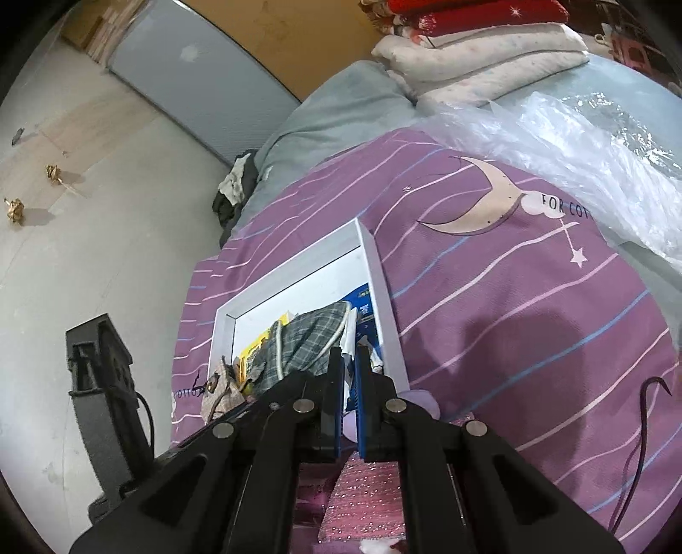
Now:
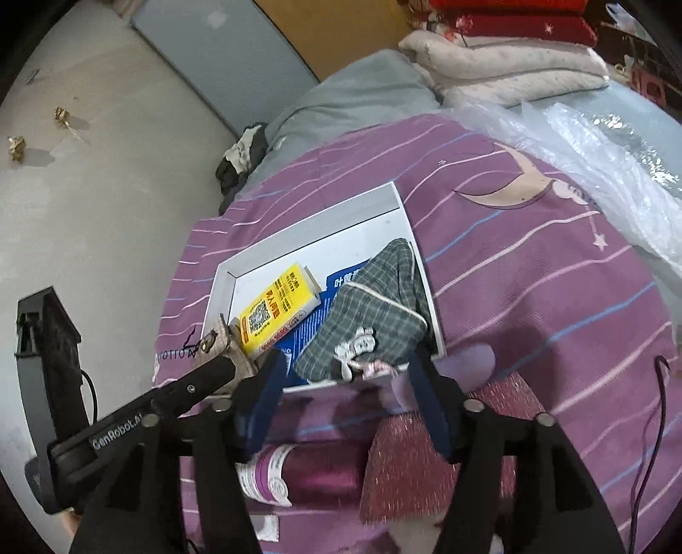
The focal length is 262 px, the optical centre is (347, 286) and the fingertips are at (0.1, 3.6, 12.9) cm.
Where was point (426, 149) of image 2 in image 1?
[393, 173]
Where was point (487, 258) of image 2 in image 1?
[451, 292]
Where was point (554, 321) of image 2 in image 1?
[520, 358]
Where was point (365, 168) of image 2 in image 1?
[339, 199]
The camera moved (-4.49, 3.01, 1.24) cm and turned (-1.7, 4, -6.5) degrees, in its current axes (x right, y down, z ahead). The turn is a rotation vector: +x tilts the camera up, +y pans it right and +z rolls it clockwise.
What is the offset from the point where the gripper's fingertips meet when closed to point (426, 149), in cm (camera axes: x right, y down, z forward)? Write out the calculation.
Match in image 1: (393, 173)
Lens distortion: too large to triangulate
Depth ≈ 27.2 cm
Right of the camera ≈ 9.4 cm
Down from the camera ≈ -16.3 cm
Offset = (right, down, depth) - fingertips = (9.4, -16.3, 27.2) - (0.1, 3.6, 12.9) = (9.3, -19.9, 14.3) cm
Would the fingertips close on that exact spot? no
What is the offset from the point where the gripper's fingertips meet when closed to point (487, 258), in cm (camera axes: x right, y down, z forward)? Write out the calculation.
Match in image 1: (451, 292)
Lens distortion: too large to triangulate
Depth ≈ 18.7 cm
Right of the camera ≈ 11.2 cm
Down from the camera ≈ -2.2 cm
Offset = (right, down, depth) - fingertips = (11.2, -2.2, 18.7) - (0.1, 3.6, 12.9) = (11.1, -5.8, 5.8) cm
Would the fingertips close on that exact spot? no
